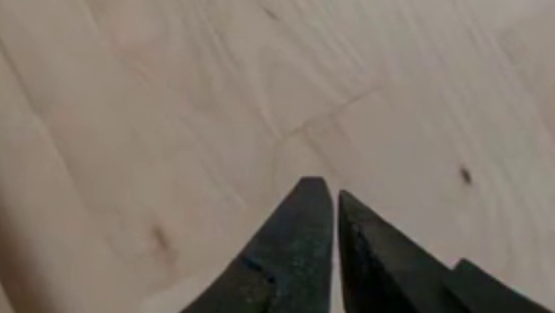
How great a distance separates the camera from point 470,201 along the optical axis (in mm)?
247

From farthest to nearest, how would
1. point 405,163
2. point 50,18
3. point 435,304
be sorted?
point 50,18, point 405,163, point 435,304

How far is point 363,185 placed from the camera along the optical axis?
0.257 metres

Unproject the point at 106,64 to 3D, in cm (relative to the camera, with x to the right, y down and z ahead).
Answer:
(-7.5, -4.0, 27.6)

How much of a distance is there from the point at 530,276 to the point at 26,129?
0.727 ft

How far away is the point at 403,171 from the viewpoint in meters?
0.252

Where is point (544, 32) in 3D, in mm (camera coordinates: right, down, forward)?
(96, -45, 231)

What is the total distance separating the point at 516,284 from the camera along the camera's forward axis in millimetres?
248

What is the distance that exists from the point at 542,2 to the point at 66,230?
222mm

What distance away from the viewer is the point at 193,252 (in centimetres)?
28.1

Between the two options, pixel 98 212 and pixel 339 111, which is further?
pixel 98 212

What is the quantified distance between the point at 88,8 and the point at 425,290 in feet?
0.789

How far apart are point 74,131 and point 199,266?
0.082 metres

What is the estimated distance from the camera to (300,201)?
9.4cm

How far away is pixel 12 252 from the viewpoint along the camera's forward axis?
30.4 cm

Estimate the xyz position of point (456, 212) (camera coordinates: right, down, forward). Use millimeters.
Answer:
(68, 21, 249)

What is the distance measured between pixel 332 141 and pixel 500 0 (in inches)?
3.25

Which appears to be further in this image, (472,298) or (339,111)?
(339,111)

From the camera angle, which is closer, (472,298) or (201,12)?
(472,298)

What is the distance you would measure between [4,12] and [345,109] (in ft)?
0.531

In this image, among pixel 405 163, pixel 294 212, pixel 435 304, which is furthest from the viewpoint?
pixel 405 163

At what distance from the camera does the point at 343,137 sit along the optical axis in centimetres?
25.6

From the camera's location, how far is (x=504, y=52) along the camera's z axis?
0.235 meters
